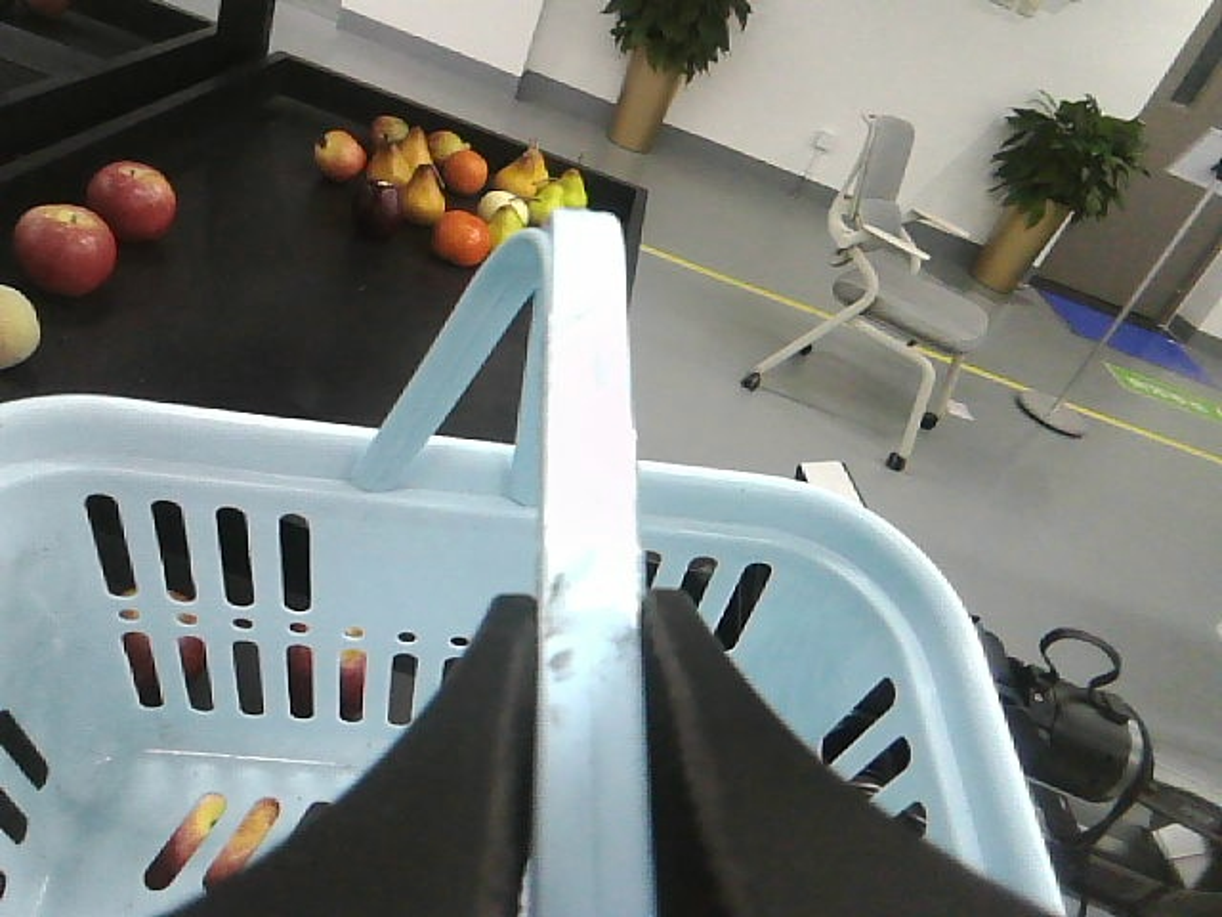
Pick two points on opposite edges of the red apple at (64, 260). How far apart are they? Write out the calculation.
Physical size ~ 9.1 cm
Opposite edges: (64, 205), (64, 295)
Size in the image = 295 - 205 = 90 px
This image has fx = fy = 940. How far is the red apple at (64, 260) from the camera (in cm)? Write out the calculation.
Depth = focal length * physical size / size in the image = 940 * 9.1 / 90 = 95.0 cm
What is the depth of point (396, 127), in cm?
160.0
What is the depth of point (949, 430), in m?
3.558
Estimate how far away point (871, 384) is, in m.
3.603
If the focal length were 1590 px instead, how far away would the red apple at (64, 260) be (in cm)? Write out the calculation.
Depth = focal length * physical size / size in the image = 1590 * 9.1 / 90 = 160.8 cm
